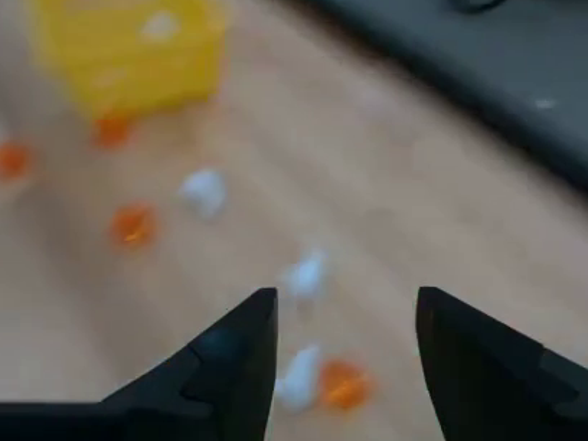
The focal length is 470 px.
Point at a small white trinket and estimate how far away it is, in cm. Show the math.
Location: (294, 386)
Opposite edges: (293, 411), (300, 352)
Span in pixels = sqrt((300 - 293)^2 + (411 - 352)^2) = 59 px
Physical span: about 2.7 cm
Depth = focal length * physical span / span in pixels = 470 * 2.7 / 59 = 21.5 cm
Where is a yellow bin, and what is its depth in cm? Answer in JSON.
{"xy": [128, 28], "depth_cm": 36.8}
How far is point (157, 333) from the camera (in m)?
0.232
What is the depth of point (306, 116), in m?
0.326
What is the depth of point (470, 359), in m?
0.078
